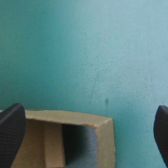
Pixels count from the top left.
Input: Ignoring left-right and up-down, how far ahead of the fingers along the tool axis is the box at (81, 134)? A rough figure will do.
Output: 18cm
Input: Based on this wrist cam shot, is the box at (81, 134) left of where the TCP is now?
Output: Yep
